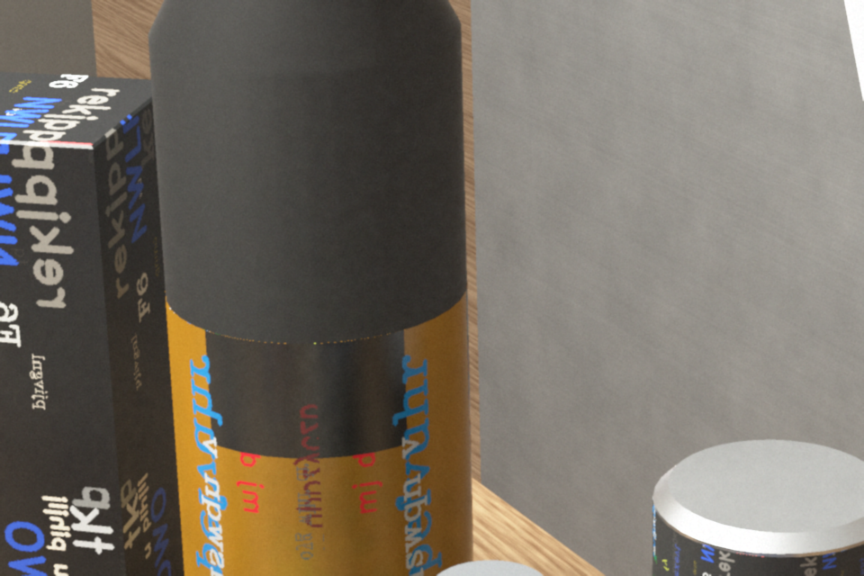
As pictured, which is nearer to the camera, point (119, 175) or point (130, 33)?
point (119, 175)

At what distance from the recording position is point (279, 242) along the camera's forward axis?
696 millimetres

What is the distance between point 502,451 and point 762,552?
125.5 centimetres

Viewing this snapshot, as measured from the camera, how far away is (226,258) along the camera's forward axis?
0.704 m

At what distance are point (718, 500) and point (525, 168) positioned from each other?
44.33 inches

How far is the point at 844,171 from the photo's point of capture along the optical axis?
146.9 cm

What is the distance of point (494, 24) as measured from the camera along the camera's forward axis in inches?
70.78

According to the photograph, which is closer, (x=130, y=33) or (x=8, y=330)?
(x=8, y=330)

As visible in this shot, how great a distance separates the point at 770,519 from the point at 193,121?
18.8cm

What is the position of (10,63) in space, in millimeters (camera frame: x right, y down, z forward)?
(-316, -168, 1917)

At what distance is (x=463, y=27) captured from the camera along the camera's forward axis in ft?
13.121

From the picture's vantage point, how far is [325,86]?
0.680 meters

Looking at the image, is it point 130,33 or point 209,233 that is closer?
point 209,233

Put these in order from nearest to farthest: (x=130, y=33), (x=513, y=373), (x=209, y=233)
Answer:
(x=209, y=233)
(x=513, y=373)
(x=130, y=33)

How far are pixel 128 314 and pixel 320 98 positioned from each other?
0.129 meters

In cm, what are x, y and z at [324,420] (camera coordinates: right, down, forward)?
(-3.0, 3.7, 71.5)

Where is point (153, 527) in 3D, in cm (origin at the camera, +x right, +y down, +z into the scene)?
(-8.8, 7.6, 81.3)

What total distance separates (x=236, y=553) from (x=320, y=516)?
0.031 m

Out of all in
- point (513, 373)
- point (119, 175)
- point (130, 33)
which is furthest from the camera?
point (130, 33)

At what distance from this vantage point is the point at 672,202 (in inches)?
64.49

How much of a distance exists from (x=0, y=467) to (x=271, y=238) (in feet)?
0.481

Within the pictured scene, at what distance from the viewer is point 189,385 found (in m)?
0.732

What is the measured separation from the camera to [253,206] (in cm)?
69.4
